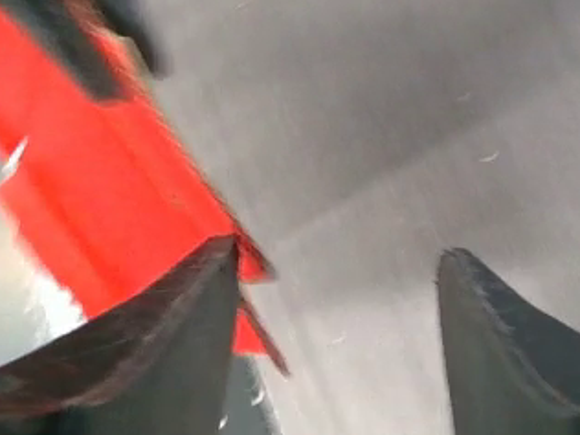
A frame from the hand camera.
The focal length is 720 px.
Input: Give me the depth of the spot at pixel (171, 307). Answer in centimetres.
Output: I'd estimate 10.6 centimetres.
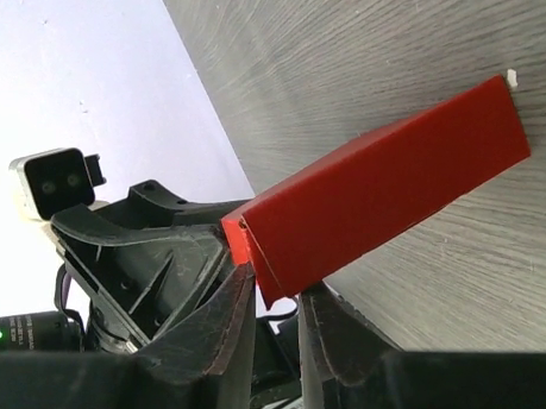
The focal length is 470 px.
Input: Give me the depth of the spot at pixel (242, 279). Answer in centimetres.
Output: I'd estimate 12.9 centimetres.
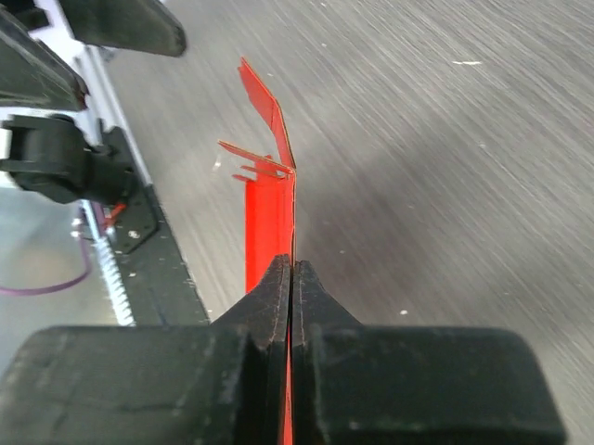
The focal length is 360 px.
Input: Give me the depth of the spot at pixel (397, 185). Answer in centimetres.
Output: I'd estimate 34.5 centimetres.
